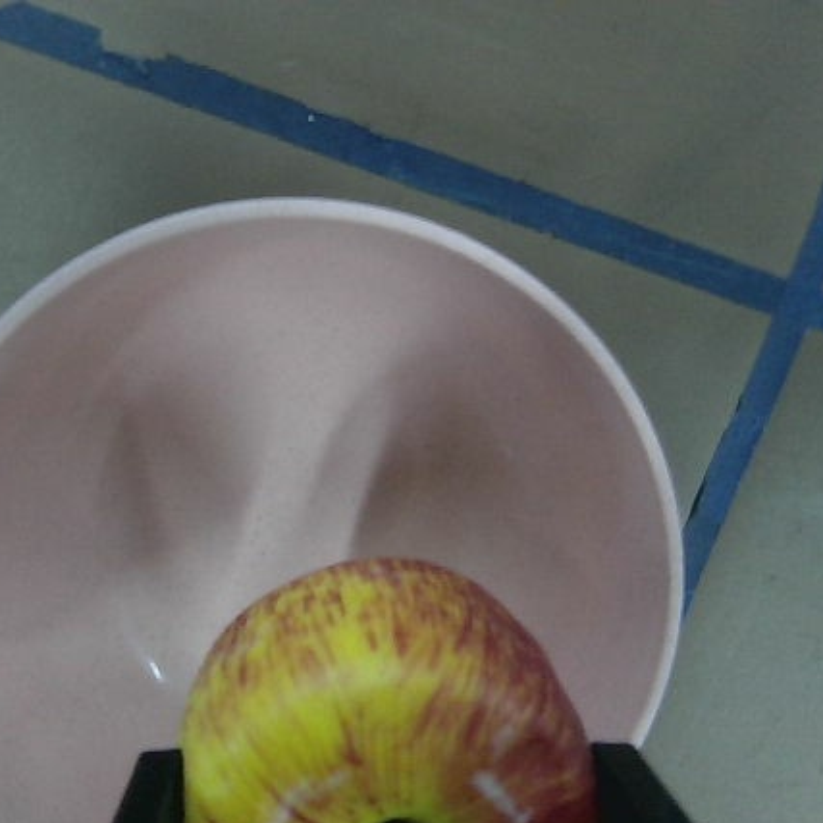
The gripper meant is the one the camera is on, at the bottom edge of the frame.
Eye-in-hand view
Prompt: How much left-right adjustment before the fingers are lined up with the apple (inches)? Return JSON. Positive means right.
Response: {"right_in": -0.1}

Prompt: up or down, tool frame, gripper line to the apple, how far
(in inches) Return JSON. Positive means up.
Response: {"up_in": 0.8}

